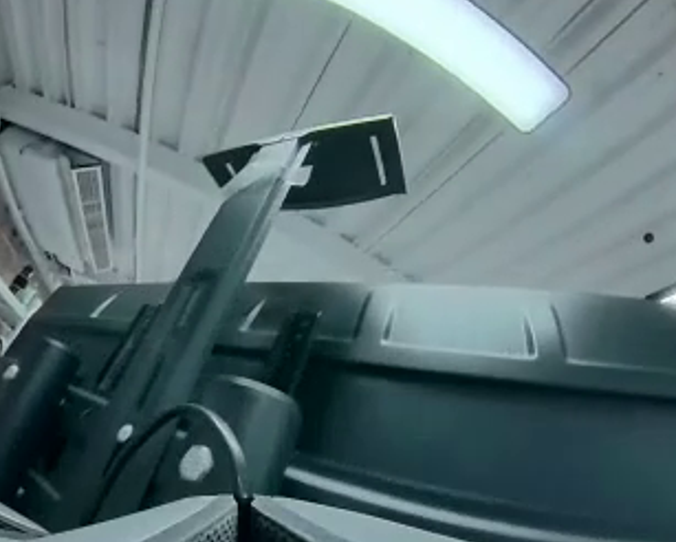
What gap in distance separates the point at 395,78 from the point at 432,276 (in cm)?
119.8

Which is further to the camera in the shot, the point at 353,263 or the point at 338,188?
the point at 353,263

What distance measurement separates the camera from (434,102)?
1358 mm

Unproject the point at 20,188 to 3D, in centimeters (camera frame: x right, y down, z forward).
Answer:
(-209.9, -68.3, 164.6)

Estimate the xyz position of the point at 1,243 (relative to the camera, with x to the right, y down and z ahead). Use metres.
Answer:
(-2.549, -0.341, 1.781)

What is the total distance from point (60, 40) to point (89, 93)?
1.094 ft

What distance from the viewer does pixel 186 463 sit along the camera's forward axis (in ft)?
0.366

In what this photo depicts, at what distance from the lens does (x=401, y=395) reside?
0.259 metres

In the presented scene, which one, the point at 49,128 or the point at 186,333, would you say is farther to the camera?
the point at 49,128

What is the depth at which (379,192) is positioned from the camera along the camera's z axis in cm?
44.4

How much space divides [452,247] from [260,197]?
1767 millimetres

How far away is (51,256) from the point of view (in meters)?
2.326

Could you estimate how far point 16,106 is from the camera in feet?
4.367

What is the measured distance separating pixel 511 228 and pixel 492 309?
1608 mm

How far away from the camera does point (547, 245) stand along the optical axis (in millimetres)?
1749

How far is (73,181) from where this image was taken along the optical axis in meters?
1.570
